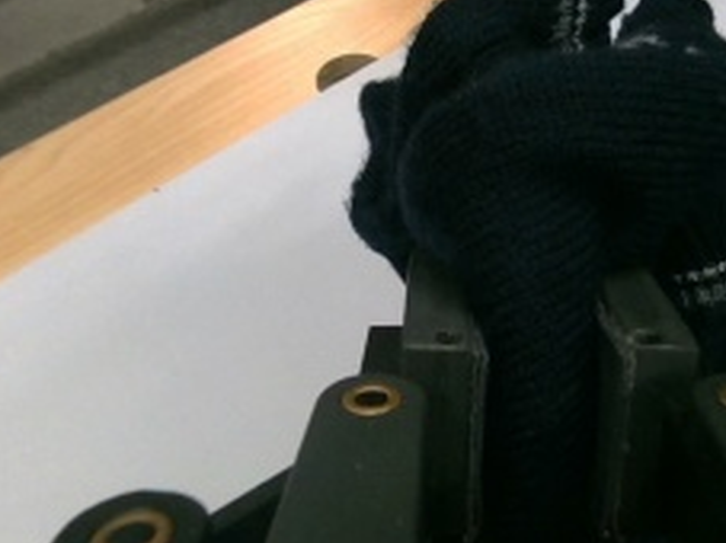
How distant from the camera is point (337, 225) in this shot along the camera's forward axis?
1.181ft

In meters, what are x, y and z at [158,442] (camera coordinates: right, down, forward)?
(-0.084, 0.071, 0.304)

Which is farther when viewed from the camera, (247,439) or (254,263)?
(254,263)

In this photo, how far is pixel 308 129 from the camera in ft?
1.300

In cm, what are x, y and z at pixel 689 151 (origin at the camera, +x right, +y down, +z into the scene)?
(4.1, -1.5, 8.2)

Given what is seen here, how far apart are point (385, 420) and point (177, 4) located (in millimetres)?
1508

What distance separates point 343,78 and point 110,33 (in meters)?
1.095

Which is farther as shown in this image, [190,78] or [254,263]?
[190,78]

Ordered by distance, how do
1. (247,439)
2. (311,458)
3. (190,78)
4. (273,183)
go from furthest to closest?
1. (190,78)
2. (273,183)
3. (247,439)
4. (311,458)

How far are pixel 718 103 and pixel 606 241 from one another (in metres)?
0.022

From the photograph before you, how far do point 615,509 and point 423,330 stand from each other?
0.101 feet

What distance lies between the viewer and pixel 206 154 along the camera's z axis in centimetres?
41.7

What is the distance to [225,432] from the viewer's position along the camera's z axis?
0.304 metres

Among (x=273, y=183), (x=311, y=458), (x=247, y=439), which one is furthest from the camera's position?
(x=273, y=183)

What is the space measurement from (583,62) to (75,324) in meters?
0.304

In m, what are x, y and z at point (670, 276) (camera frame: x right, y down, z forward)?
(0.048, 0.001, 0.105)

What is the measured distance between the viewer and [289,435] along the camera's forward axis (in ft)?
0.991

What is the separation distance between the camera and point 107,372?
32.3 cm

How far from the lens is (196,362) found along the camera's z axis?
0.323 metres

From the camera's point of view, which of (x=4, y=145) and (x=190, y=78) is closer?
(x=190, y=78)

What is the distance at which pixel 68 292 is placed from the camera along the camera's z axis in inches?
13.63

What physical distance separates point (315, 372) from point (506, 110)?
0.246m

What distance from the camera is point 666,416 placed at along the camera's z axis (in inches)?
2.94
